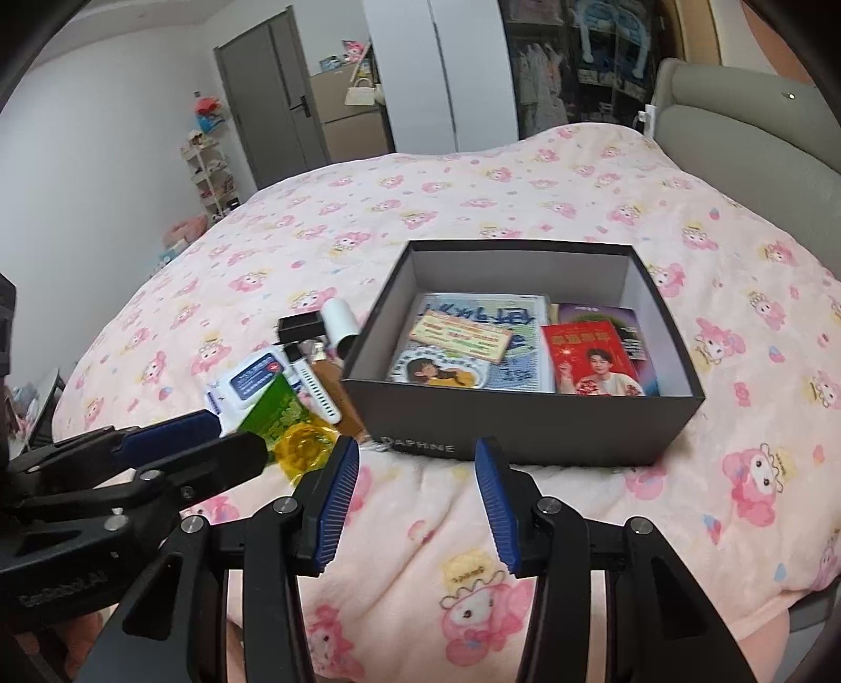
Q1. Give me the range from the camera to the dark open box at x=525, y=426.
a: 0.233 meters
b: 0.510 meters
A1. a

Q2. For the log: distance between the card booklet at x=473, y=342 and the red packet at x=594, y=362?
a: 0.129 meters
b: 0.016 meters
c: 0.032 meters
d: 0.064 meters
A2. a

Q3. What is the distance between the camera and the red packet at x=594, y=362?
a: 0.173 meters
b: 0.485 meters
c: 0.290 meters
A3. c

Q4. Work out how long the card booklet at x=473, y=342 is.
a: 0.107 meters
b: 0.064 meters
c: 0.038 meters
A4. a

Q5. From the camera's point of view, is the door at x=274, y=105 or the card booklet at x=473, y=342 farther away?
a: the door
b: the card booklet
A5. a

